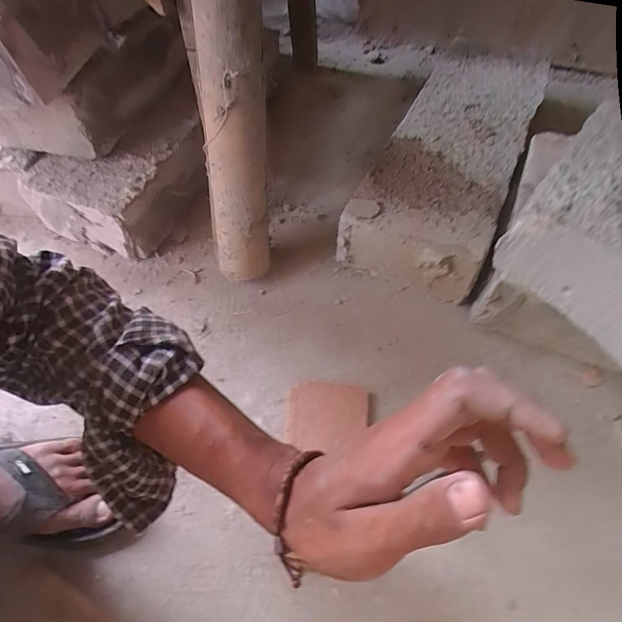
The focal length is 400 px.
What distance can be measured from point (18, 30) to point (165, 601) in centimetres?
64.2

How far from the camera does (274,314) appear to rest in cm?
60.4

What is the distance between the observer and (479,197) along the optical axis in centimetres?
58.9

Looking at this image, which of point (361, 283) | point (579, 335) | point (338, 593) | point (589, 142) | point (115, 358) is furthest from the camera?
point (361, 283)

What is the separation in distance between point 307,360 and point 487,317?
253 mm

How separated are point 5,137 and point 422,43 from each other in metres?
1.030

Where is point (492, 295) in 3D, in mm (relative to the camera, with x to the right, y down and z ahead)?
(231, -20, 515)

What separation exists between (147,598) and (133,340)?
1.054 ft

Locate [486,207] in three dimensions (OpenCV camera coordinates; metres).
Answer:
(0.251, -0.149, 0.579)

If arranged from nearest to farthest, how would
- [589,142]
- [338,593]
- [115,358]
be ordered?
[115,358] < [338,593] < [589,142]

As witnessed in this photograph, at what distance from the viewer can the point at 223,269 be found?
0.613 metres

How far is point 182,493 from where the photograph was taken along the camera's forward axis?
0.474m

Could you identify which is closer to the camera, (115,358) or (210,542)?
(115,358)

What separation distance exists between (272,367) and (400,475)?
1.252 ft

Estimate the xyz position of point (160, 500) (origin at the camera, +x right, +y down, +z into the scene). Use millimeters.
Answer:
(-108, 136, 291)

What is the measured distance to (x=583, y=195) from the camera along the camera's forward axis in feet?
1.388

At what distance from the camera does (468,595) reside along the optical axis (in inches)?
16.26

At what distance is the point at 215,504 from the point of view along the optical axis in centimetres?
46.5

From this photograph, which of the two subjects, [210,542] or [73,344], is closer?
[73,344]

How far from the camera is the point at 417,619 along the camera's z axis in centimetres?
40.2

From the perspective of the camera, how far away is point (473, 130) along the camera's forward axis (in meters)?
0.683

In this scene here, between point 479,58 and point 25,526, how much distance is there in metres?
1.082

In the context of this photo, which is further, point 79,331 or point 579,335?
point 579,335
